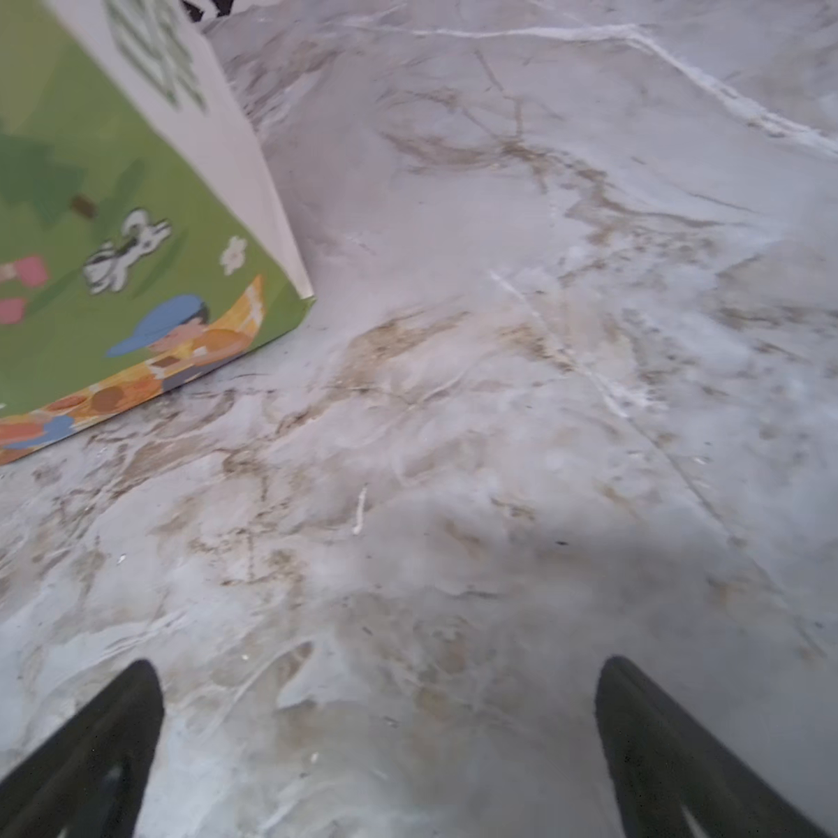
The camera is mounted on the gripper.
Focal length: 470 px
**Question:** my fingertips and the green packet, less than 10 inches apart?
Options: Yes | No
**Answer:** Yes

